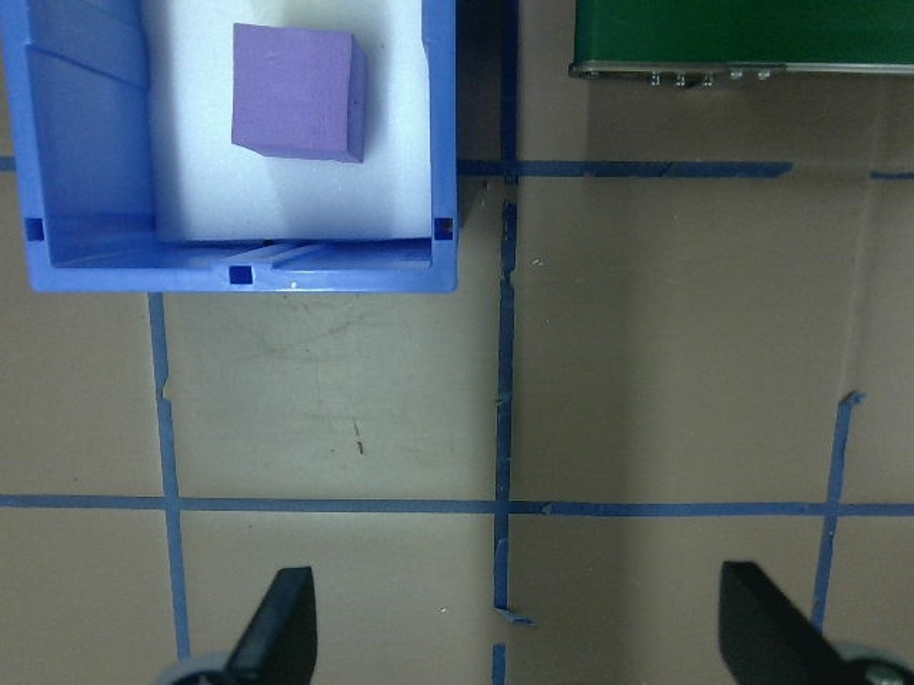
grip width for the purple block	7.1 centimetres
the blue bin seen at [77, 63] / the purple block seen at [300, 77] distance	11.3 centimetres
